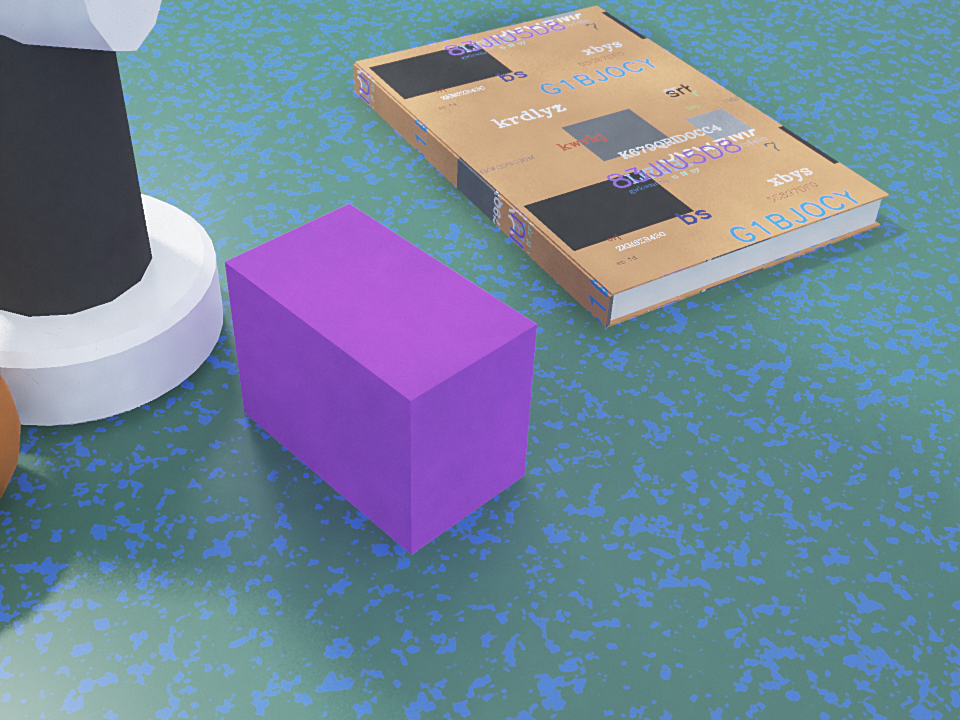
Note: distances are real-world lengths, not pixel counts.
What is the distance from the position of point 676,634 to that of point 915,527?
100 mm

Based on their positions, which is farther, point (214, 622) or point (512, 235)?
point (512, 235)

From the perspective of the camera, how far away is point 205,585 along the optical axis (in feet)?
1.237

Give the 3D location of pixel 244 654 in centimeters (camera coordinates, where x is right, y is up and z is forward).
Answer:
(-7.1, -8.9, 35.8)

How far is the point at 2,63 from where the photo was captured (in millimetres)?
360

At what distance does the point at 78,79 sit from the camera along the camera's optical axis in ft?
1.240

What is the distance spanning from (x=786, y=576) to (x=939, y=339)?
0.505 ft

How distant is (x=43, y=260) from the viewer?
0.407 m

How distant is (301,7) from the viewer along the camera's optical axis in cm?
70.9

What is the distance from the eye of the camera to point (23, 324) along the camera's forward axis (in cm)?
41.8

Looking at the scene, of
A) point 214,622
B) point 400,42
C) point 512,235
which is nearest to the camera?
point 214,622

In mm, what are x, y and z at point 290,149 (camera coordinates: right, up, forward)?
(-93, 104, 583)

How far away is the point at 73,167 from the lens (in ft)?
1.285

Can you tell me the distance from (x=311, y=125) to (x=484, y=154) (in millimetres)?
103

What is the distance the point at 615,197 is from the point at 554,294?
2.37 inches

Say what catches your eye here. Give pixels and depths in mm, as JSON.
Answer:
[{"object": "book", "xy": [615, 159], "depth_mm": 553}]

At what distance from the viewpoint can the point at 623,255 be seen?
1.621 feet

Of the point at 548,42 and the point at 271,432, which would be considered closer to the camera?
the point at 271,432
